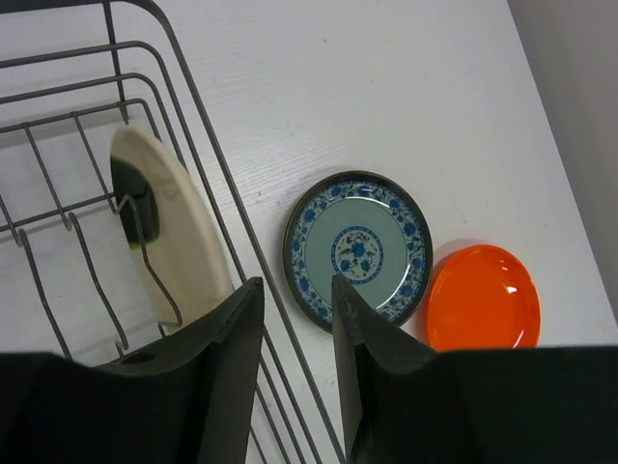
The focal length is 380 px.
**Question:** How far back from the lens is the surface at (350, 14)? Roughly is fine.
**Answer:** That's 0.38 metres.

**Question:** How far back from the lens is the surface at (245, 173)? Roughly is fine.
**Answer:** That's 0.33 metres.

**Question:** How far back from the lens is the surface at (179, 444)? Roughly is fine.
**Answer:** That's 0.06 metres.

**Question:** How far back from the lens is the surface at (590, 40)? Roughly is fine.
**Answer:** That's 0.45 metres.

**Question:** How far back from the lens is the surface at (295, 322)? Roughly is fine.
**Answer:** That's 0.33 metres.

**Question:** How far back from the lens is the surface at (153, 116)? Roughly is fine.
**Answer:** That's 0.30 metres.

